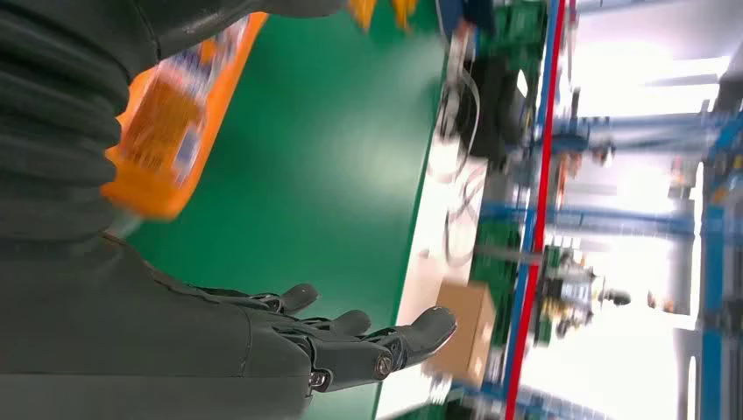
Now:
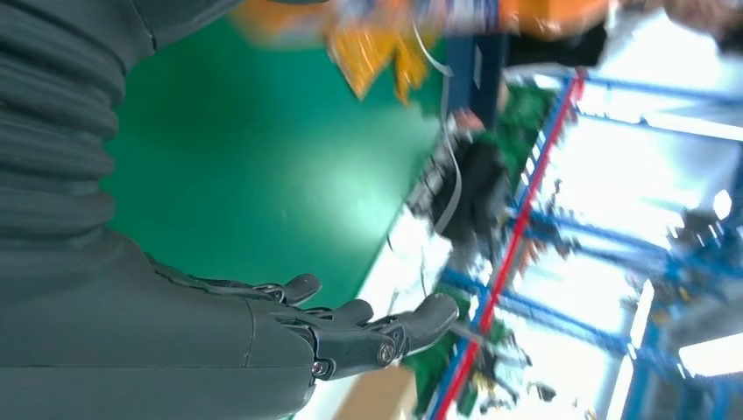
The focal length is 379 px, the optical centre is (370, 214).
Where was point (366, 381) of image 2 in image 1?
[444, 306]
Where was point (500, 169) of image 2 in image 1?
[513, 75]
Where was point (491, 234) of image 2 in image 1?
[521, 140]
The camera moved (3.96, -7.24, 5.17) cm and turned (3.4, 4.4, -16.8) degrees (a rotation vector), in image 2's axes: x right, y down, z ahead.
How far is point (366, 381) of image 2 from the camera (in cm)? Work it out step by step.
Same point in image 1: (444, 306)
Lens distortion: small
With the camera's turn undone = (444, 306) rotated by (-3.4, -4.4, 16.8) degrees = (382, 342)
Shift in y = 342 − 381 = -39 px
Pixels from centre = 342 − 214 = 128 px
Depth = (focal length × move down − pixels from centre × move ahead) / shift = (379 × (-7.24) − 128 × 5.17) / (-39) = (-2743.96 − 661.76) / (-39) = -3405.72 / (-39) = 87.3 cm
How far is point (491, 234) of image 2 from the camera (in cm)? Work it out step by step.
Same point in image 1: (521, 140)
Lens distortion: small
With the camera's turn undone = (521, 140) rotated by (-3.4, -4.4, 16.8) degrees = (499, 205)
Shift in y = 205 − 234 = -29 px
Pixels from centre = 205 − 214 = -9 px
Depth = (focal length × move down − pixels from centre × move ahead) / shift = (379 × (-7.24) − (-9) × 5.17) / (-29) = (-2743.96 − (-46.53)) / (-29) = -2697.43 / (-29) = 93.0 cm
